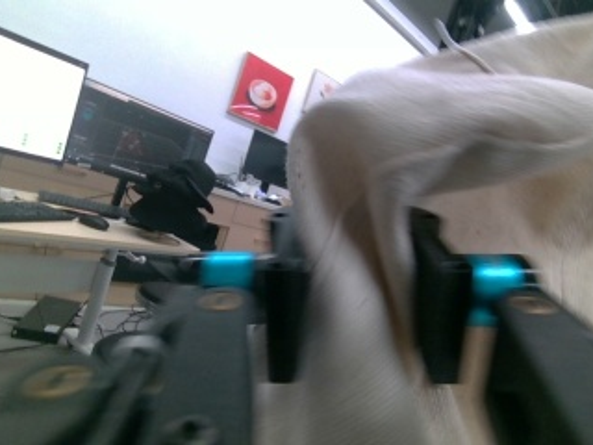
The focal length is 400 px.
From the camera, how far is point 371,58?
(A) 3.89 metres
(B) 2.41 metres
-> (A)
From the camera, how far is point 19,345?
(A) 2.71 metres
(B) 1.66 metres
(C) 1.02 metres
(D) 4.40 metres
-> (B)
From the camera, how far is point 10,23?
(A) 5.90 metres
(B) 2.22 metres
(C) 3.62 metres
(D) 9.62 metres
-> (B)
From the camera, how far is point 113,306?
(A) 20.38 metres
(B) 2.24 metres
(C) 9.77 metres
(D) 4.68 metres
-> (B)
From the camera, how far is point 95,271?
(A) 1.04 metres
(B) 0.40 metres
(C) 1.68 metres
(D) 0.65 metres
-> (C)
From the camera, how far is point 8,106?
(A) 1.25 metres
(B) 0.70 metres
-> (A)
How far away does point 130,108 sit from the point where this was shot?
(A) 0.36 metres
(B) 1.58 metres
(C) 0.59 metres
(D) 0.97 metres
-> (B)
